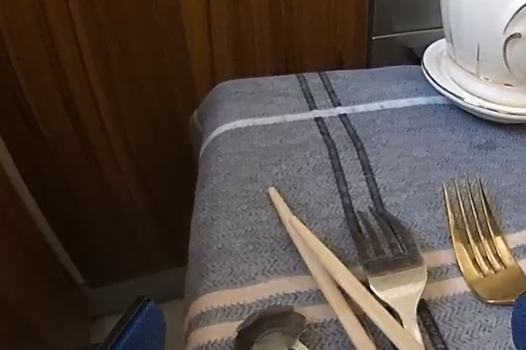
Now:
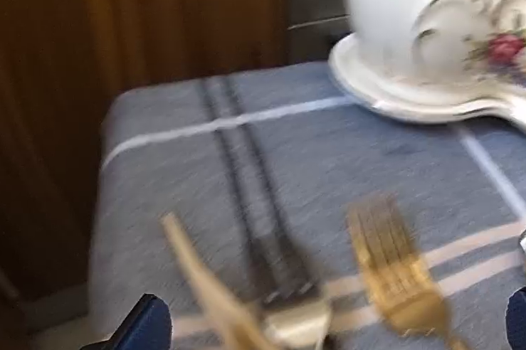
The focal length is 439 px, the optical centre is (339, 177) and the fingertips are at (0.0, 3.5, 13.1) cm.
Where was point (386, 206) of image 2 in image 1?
[474, 192]
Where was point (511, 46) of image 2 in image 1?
out of view
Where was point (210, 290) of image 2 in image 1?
[313, 254]
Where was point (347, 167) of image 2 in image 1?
[438, 157]
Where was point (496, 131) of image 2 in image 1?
out of view
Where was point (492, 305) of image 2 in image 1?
out of view
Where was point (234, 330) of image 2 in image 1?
[335, 290]
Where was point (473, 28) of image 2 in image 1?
out of view
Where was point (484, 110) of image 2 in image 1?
out of view
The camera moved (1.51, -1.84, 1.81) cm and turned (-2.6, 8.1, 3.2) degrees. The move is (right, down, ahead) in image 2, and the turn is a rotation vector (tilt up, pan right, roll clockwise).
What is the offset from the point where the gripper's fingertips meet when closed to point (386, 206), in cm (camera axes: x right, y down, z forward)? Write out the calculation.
In image 1: (474, 192)
Lens distortion: small
Corrected for the turn = (474, 192) rotated by (2.6, -8.1, -3.2) degrees = (409, 166)
Disparity in y = 166 - 206 = -40 px
Pixels from centre = 166 - 177 = -11 px
Depth = (focal length * move down - pixels from centre * move ahead) / disparity = (439 * (-1.84) - (-11) * 1.81) / (-40) = (-807.76 - (-19.91)) / (-40) = -787.85 / (-40) = 19.7 cm
Right of the camera = (x - centre x) * depth / focal length = (386 - 339) * 19.7 / 439 = 2.1 cm
Down from the camera = (y - centre y) * depth / focal length = (206 - 177) * 19.7 / 439 = 1.3 cm
Offset = (right, down, depth) - fingertips = (2.1, 1.3, 19.7) - (0.0, 3.5, 13.1) = (2.1, -2.2, 6.6) cm
Between the fingers? no
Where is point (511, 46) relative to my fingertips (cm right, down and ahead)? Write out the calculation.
In image 1: out of view, so can't triangulate
Depth by eye: about 19.4 cm
Right of the camera: about 8.3 cm
Down from the camera: about -6.3 cm
Offset = (right, down, depth) - fingertips = (8.3, -6.3, 19.4) - (0.0, 3.5, 13.1) = (8.3, -9.8, 6.3) cm
Between the fingers? no
